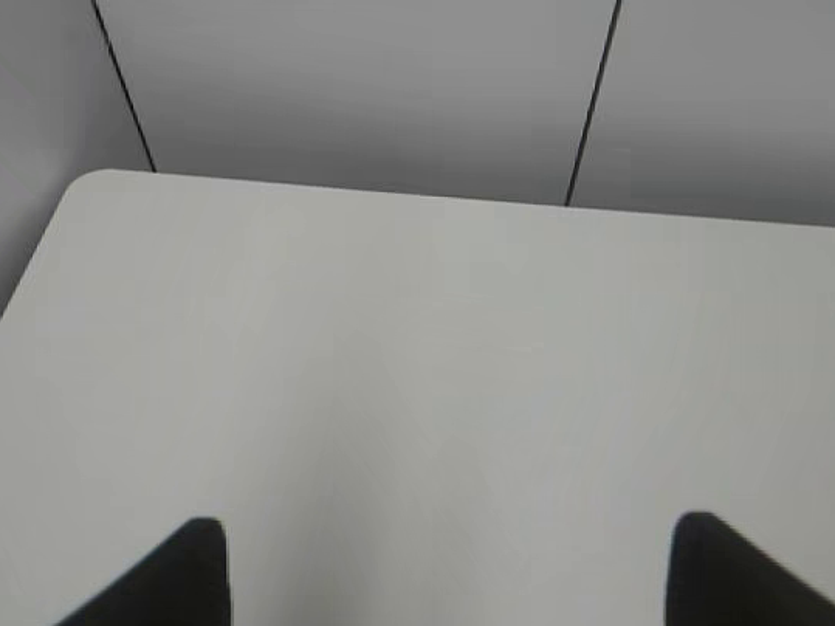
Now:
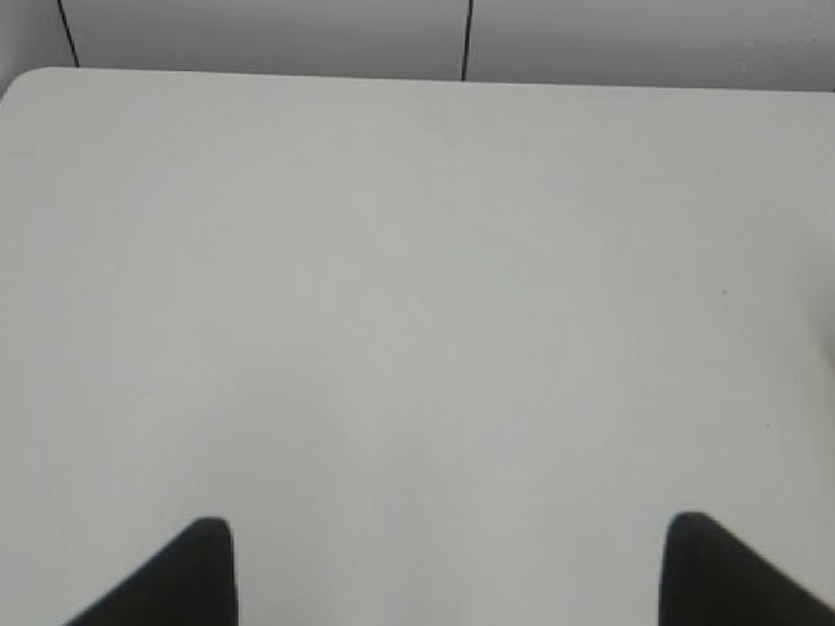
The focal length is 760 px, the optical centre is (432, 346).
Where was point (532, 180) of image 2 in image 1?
[636, 373]
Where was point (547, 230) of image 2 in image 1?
[648, 458]
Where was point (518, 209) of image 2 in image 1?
[615, 421]
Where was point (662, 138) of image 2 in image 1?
[804, 308]
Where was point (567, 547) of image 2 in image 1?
out of view
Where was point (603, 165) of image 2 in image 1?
[726, 350]
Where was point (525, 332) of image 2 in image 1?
out of view
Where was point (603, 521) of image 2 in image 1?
out of view
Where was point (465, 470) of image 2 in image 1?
out of view
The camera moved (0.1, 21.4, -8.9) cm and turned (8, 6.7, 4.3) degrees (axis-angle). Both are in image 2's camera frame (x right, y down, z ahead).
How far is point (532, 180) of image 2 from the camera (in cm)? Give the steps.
Same point in image 1: (636, 373)
Lens distortion: small
With the camera's turn undone = (636, 373) rotated by (-8, -6.7, -4.3) degrees = (551, 467)
Parallax in y = 467 - 180 = 287 px
Pixels from centre = 467 - 346 = 121 px
Depth = (focal length * move down - pixels from centre * move ahead) / parallax = (760 * 21.4 - 121 * (-8.9)) / 287 = (16264 - (-1076.9)) / 287 = 17340.9 / 287 = 60.4 cm
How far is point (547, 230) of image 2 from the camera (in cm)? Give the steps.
Same point in image 1: (648, 458)
Lens distortion: small
With the camera's turn undone = (648, 458) rotated by (-8, -6.7, -4.3) degrees = (571, 551)
Parallax in y = 551 - 230 = 321 px
Pixels from centre = 551 - 346 = 205 px
Depth = (focal length * move down - pixels from centre * move ahead) / parallax = (760 * 21.4 - 205 * (-8.9)) / 321 = (16264 - (-1824.5)) / 321 = 18088.5 / 321 = 56.4 cm
